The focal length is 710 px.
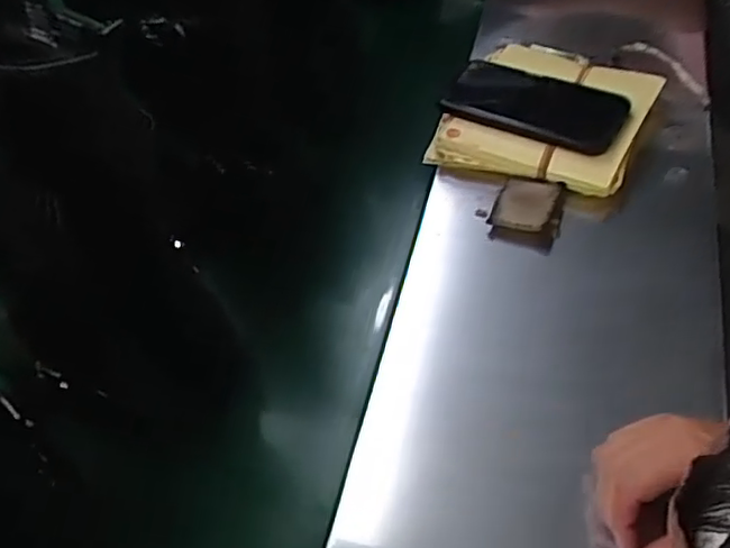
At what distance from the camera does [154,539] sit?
62.7 cm

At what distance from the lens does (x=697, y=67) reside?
1070mm

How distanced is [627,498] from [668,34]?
2.715ft

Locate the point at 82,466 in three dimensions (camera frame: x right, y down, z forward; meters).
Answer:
(-0.226, 0.154, 0.570)

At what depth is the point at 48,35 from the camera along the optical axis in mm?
408

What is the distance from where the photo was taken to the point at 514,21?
117.4cm

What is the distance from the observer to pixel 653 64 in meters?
0.736

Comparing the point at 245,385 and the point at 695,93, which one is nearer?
the point at 245,385

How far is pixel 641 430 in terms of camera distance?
44.7 cm

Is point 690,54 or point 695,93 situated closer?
point 695,93

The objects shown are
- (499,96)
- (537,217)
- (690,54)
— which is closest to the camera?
(537,217)

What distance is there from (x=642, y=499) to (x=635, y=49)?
544 mm

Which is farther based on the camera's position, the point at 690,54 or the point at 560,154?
the point at 690,54

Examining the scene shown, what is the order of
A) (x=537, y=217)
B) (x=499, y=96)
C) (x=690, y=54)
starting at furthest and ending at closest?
1. (x=690, y=54)
2. (x=499, y=96)
3. (x=537, y=217)

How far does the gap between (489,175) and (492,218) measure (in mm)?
60

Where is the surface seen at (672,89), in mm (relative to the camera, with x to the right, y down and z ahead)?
(308, -185, 716)

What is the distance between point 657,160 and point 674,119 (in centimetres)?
4.3

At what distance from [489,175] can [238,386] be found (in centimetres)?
30.1

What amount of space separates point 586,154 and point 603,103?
72 mm

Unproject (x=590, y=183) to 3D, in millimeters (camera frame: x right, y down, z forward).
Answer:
(197, -79, 626)

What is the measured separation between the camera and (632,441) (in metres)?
0.439

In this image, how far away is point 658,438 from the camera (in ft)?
1.410

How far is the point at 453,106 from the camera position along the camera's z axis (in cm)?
68.9
